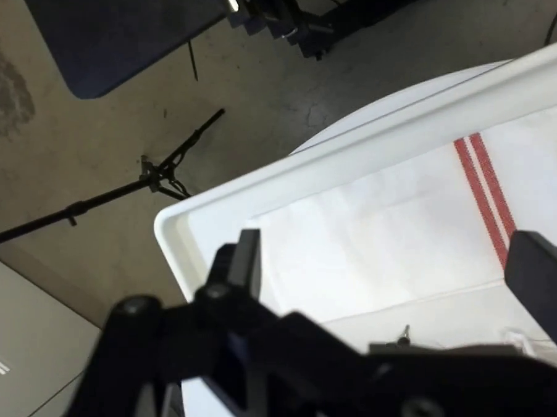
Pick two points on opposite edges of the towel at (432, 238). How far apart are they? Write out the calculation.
True size ≈ 14.9 cm
Edges: (406, 161), (451, 293)
Size in pixels = √((451 − 406)² + (293 − 161)²) = 139 px
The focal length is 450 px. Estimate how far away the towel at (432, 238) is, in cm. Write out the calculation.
Distance = focal length × true size ÷ size in pixels = 450 × 14.9 ÷ 139 = 48.2 cm
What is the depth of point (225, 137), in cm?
135.9
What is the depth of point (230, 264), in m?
0.14
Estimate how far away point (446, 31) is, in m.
1.09
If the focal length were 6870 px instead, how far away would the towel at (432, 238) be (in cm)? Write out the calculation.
Distance = focal length × true size ÷ size in pixels = 6870 × 14.9 ÷ 139 = 736.4 cm
